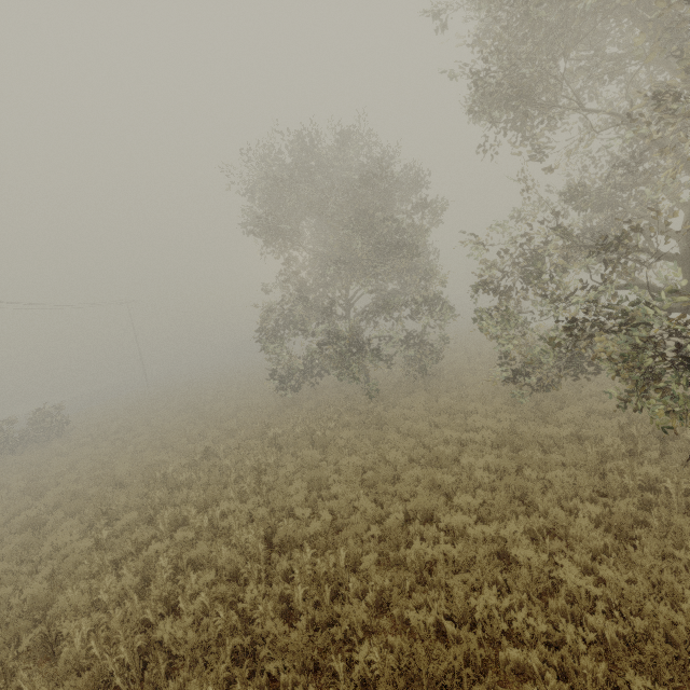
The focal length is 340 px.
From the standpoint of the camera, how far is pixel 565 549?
6.05 metres

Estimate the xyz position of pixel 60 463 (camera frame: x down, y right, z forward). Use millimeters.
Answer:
(6122, -14732, 17891)

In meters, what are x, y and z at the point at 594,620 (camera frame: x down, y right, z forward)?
(3.73, 3.38, 4.67)

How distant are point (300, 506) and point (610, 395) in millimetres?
7968

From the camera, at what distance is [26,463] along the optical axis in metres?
20.1

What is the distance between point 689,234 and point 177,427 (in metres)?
24.1

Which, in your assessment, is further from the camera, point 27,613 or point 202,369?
point 202,369

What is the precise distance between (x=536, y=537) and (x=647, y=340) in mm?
4262

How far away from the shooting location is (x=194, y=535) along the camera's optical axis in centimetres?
867

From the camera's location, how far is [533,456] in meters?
9.38

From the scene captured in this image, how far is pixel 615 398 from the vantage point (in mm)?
12125

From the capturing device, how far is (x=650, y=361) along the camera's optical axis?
6238 mm

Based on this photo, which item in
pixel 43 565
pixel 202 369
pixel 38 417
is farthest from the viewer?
pixel 202 369

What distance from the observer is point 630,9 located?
839cm

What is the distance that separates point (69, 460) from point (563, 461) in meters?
22.3

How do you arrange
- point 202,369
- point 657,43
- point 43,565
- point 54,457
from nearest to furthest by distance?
point 657,43 < point 43,565 < point 54,457 < point 202,369

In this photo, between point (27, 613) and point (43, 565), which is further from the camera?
point (43, 565)

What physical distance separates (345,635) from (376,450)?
21.9ft

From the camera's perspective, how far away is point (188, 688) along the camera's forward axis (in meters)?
4.59

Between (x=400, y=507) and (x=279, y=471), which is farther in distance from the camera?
(x=279, y=471)

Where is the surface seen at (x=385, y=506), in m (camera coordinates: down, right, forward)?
(3.91, 0.98, 8.36)

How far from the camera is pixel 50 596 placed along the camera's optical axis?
7.36m
